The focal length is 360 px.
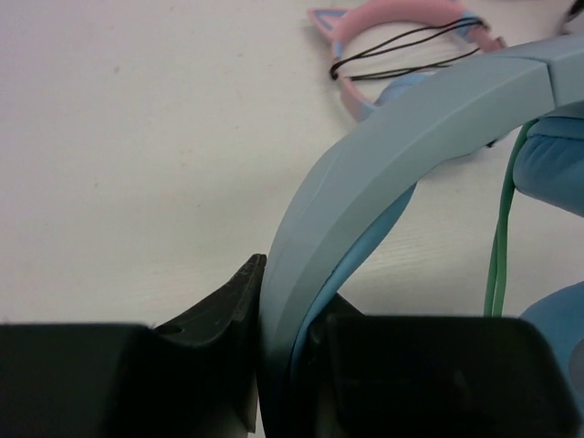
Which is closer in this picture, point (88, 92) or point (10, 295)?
point (10, 295)

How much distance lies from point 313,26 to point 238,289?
0.392 m

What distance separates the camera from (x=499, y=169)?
0.363 metres

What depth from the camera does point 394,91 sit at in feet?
1.019

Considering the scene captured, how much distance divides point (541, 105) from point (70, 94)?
42.4cm

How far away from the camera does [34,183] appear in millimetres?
337

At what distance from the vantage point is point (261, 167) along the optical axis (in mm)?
352

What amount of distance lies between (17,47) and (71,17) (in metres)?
0.065

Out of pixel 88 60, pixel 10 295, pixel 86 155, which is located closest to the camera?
pixel 10 295

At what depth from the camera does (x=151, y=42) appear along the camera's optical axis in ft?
1.272

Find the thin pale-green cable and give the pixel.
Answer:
(499,247)

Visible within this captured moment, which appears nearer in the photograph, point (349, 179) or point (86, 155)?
point (349, 179)

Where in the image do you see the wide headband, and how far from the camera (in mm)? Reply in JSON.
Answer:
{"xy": [410, 128], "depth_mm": 72}

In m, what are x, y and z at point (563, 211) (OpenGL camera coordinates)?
(0.269, 0.013, -0.352)

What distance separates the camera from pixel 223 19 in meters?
0.400

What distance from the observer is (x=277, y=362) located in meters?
0.081

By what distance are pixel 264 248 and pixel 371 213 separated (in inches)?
10.32

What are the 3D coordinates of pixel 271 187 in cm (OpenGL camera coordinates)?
(-2.2, 3.5, -34.7)

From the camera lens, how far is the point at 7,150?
34.5 centimetres
